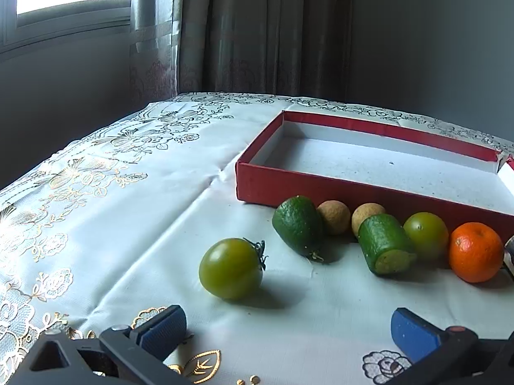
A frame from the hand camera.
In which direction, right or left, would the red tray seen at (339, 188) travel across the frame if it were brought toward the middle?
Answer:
left
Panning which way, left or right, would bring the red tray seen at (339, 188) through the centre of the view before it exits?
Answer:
right
